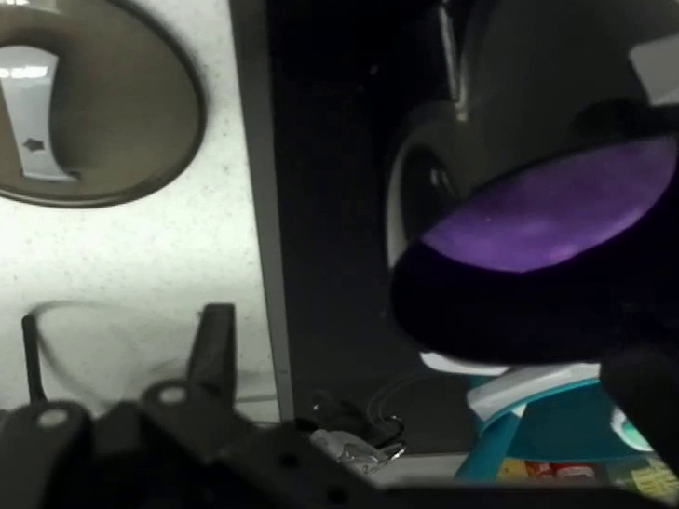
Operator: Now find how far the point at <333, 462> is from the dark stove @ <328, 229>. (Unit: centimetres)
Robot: 21.3 cm.
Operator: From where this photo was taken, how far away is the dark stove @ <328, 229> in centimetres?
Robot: 30.2 cm.
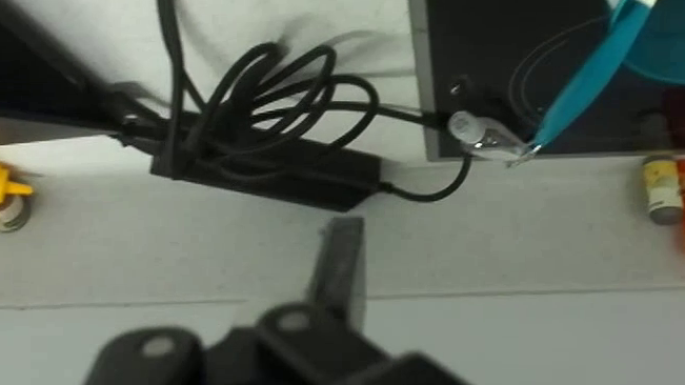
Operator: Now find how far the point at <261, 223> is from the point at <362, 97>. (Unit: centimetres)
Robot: 20.1 cm.
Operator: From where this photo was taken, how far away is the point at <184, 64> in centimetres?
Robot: 52.1 cm.
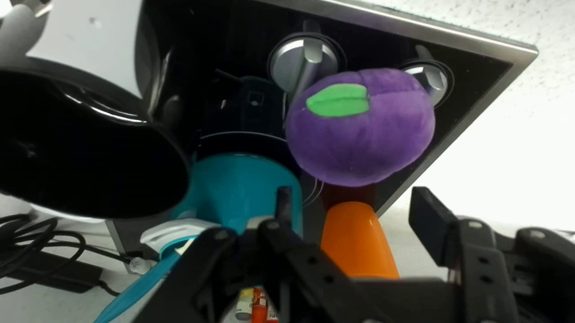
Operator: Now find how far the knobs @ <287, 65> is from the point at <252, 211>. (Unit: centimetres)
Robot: 10.1 cm.
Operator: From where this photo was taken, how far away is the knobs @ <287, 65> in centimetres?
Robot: 19.7 cm.
